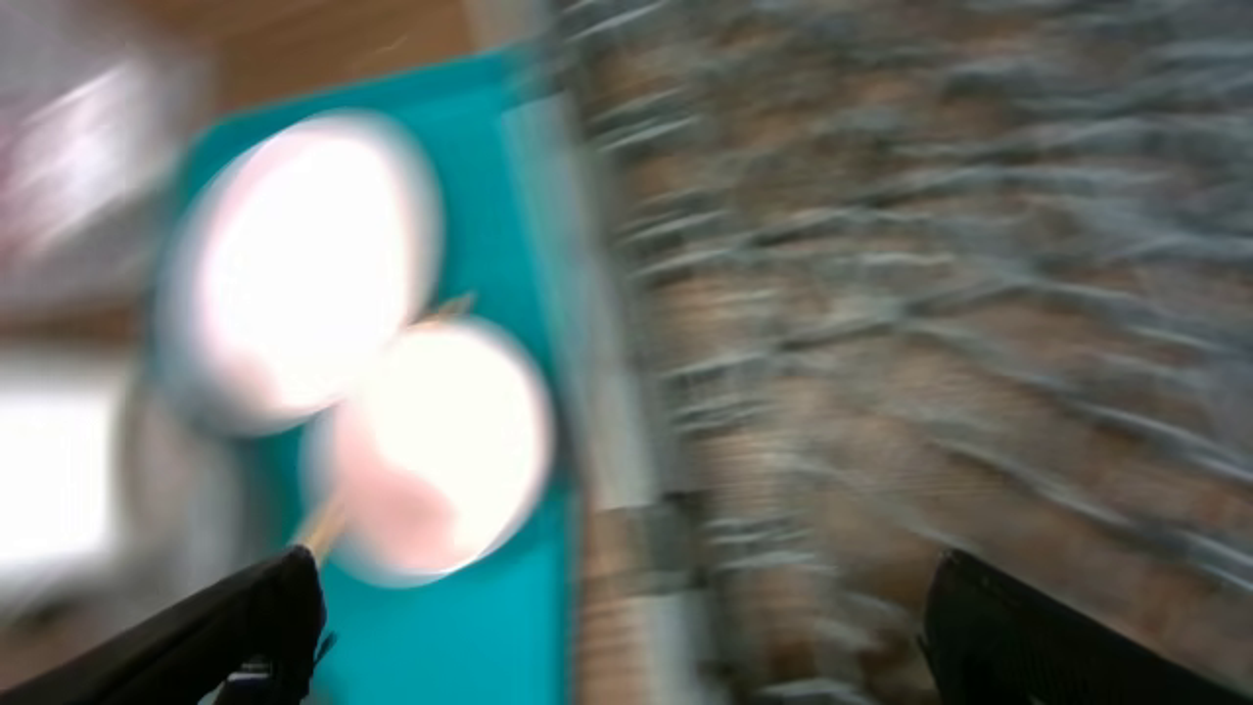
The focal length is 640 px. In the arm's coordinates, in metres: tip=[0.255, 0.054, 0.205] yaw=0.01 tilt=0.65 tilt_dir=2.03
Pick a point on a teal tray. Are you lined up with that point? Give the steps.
Teal tray: pixel (459, 639)
Going straight down, the gripper lands at: (762, 491)
Error right in the picture ~ -0.159 m
Error up in the picture ~ -0.082 m
Picture right, in the arm's axes = (cos(yaw), sin(yaw)) = (cos(0.01), sin(0.01)) = (1.000, 0.010)
Picture up, in the arm's axes = (-sin(yaw), cos(yaw)) = (-0.010, 1.000)
Move = error right * picture right + error up * picture up = -0.159 * (1.000, 0.010) + (-0.082) * (-0.010, 1.000) = (-0.158, -0.084) m
New position = tip + move = (0.255, 0.054) + (-0.158, -0.084) = (0.097, -0.030) m
Distance to move = sqrt((-0.158)**2 + (-0.084)**2) = 0.179 m
Lined up (within 0.02 m)? 0.179 >= 0.02, so no
